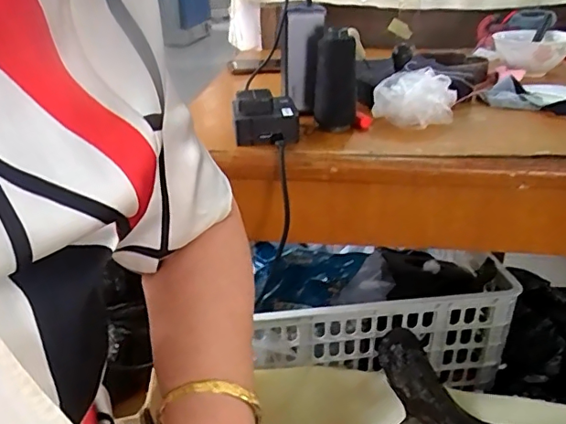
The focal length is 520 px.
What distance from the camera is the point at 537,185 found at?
1.723ft

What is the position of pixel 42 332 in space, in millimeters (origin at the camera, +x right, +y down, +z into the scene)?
(-89, 44, 189)

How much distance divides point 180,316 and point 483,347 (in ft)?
2.397

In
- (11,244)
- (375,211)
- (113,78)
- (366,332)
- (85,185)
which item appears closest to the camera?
(11,244)

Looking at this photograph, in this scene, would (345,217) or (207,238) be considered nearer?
(207,238)

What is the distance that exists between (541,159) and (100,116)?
0.456m

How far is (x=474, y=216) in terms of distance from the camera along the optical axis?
1.847 feet

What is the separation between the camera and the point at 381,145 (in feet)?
1.874

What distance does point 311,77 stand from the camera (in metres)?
0.644

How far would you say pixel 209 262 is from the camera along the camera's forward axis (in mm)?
337

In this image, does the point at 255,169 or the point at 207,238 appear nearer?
the point at 207,238

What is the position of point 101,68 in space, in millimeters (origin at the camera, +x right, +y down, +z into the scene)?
(-82, -65, 232)

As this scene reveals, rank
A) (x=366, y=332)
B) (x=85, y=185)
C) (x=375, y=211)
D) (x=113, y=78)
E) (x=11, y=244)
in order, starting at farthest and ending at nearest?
(x=366, y=332)
(x=375, y=211)
(x=113, y=78)
(x=85, y=185)
(x=11, y=244)

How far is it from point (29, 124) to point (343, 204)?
412mm

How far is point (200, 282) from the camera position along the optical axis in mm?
325

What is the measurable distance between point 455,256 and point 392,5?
53.1 cm

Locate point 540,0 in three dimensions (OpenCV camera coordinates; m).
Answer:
(0.529, -0.434, 1.077)

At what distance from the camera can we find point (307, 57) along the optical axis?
0.637 metres

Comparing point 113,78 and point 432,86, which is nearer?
point 113,78

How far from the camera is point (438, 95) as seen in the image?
61.1cm

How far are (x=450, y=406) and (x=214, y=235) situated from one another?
1.808 feet

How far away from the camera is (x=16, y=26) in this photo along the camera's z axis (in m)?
0.197

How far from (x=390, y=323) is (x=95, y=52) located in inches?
27.63
